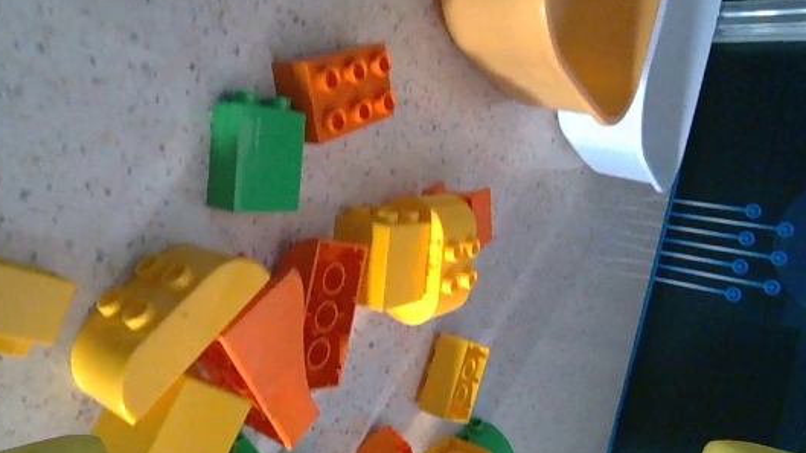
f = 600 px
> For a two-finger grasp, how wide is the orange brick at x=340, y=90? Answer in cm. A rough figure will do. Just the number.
3
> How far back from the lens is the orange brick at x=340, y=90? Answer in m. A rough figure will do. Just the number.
0.23
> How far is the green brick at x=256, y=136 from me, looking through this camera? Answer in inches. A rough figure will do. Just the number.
8
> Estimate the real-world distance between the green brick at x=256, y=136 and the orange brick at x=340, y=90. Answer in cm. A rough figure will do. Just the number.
4
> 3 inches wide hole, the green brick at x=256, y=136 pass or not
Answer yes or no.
yes
